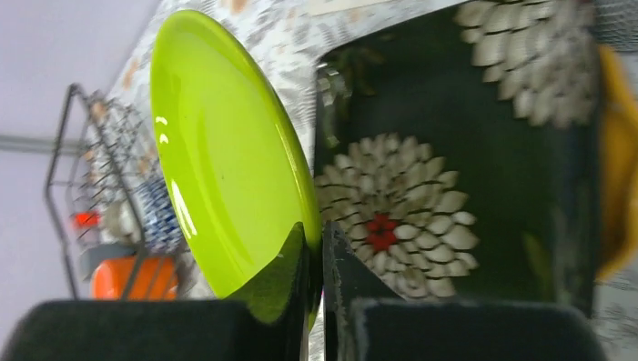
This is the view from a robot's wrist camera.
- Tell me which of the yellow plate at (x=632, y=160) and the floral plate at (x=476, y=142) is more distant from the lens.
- the floral plate
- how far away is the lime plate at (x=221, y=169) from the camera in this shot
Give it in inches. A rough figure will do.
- 8 in
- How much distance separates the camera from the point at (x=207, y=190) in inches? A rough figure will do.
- 9 in
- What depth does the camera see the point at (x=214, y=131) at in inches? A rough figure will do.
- 8 in
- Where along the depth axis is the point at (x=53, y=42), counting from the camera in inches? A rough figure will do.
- 28 in
